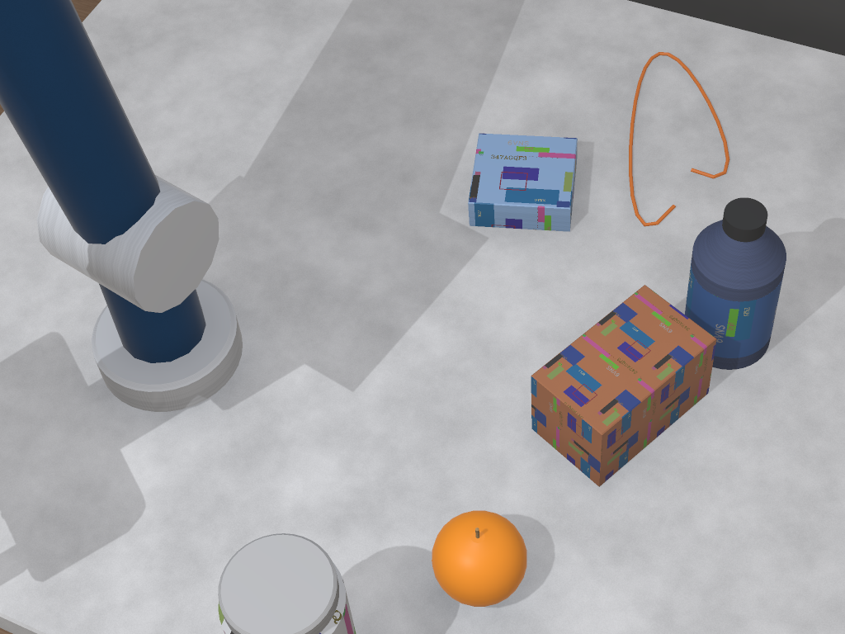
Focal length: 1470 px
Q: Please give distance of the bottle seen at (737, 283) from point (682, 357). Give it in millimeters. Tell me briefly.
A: Straight line: 64 millimetres.
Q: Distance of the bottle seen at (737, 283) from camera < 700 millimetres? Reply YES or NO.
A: NO
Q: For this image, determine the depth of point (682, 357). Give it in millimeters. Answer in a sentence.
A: Point (682, 357) sits about 1042 millimetres away.
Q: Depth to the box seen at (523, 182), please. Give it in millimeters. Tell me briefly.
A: Around 1208 millimetres.
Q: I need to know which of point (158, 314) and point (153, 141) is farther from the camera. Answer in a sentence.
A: The farther one is point (153, 141).
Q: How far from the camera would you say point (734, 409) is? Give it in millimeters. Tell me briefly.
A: About 1096 millimetres.
